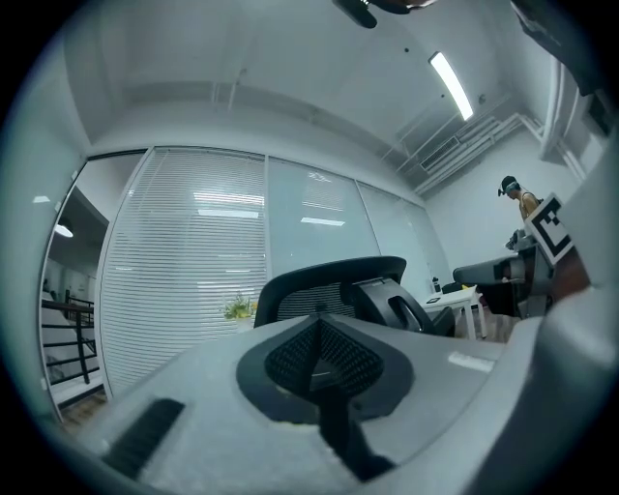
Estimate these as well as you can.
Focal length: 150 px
Between point (385,221) and point (308,171), the greater distance from the camera belongs to point (385,221).
Between point (390,128) and point (233,223), the one lying at greater depth is point (390,128).
As for point (217,155) and point (306,143), the farther away is point (306,143).
As the crow flies, point (385,221) to point (364,226) is 0.43m.
The camera's distance to point (364,226) comes out to 1.41m.
